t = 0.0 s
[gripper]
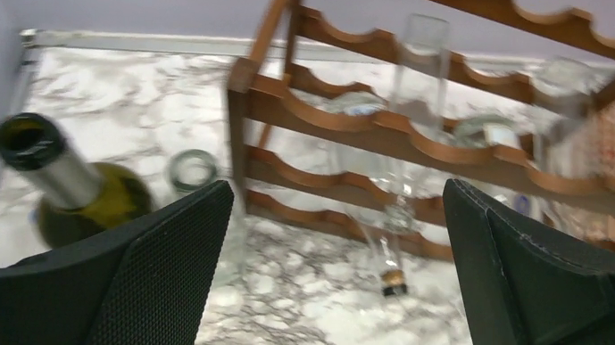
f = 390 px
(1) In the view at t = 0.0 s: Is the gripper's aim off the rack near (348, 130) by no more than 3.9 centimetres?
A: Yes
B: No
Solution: B
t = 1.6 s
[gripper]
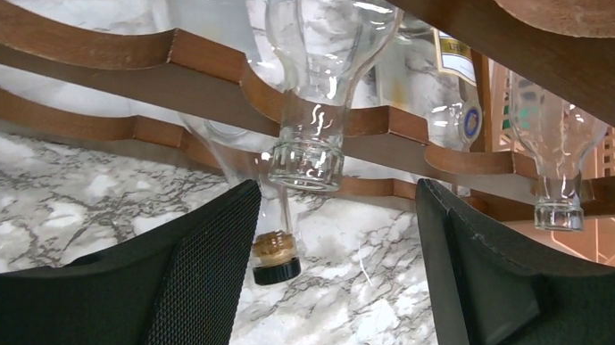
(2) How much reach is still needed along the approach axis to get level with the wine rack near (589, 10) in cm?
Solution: 0.5 centimetres.
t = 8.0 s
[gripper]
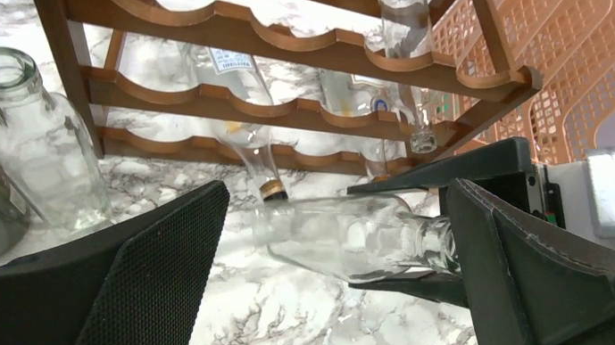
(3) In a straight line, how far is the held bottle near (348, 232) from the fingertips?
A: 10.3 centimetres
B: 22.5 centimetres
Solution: A
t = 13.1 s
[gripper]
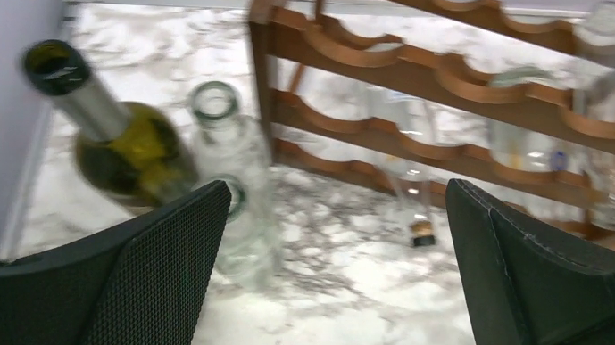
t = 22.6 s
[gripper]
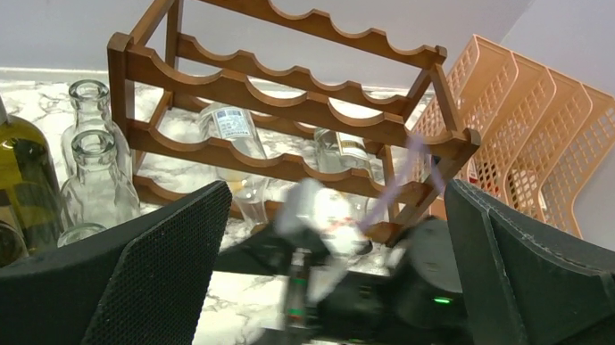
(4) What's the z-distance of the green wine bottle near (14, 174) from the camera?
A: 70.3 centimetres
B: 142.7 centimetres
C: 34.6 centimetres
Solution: C
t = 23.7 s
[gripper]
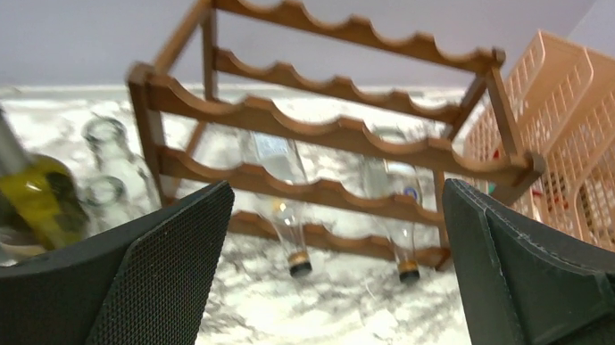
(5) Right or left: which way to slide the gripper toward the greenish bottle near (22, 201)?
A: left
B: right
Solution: A
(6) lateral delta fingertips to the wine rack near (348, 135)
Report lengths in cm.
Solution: Right by 0.2 centimetres.
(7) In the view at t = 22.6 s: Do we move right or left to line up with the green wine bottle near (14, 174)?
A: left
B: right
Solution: A
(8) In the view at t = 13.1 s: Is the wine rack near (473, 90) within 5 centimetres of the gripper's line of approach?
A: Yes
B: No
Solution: B
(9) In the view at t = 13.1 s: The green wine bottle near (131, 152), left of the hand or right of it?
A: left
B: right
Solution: A
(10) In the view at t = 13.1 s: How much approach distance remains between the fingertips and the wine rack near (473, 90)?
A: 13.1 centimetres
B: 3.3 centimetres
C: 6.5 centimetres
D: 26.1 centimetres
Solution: A
